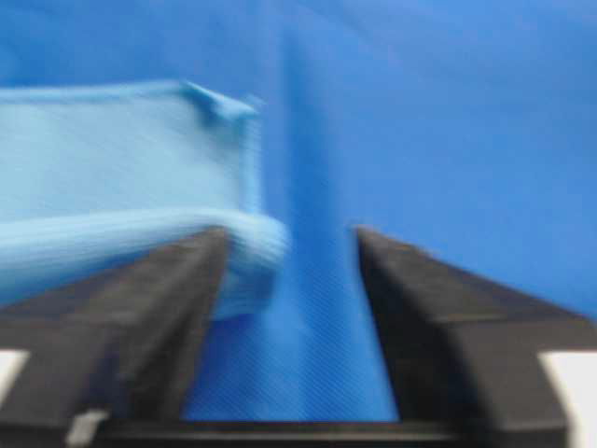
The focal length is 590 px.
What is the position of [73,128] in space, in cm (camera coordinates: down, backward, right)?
(-3.5, -22.7, -8.2)

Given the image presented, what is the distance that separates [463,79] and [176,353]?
19.1cm

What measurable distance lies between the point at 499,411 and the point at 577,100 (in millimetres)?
219

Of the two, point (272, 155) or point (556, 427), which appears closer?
point (556, 427)

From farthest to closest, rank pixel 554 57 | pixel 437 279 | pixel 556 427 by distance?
pixel 554 57, pixel 437 279, pixel 556 427

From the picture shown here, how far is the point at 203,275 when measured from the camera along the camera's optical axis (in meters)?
0.139

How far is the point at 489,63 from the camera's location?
268 mm

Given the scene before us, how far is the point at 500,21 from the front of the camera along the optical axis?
280 mm

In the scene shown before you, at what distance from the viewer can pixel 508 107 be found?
0.848 feet

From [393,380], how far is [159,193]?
0.398 feet

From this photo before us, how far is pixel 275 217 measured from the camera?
0.226 meters

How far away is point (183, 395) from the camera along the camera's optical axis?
129 mm

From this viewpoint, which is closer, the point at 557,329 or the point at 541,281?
the point at 557,329

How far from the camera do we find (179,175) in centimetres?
22.5

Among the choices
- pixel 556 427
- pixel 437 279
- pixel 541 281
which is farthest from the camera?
pixel 541 281

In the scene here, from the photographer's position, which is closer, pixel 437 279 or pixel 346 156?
pixel 437 279

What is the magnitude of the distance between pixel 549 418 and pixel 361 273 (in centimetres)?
8.0

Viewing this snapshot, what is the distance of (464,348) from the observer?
0.089 metres

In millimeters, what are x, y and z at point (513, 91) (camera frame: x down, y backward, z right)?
(-57, -263, 100)

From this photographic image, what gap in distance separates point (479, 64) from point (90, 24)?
17.3 centimetres

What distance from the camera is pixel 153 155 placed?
0.226 m

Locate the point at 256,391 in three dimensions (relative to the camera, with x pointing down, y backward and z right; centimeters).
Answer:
(5.7, -19.8, -1.0)

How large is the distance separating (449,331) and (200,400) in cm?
12.3
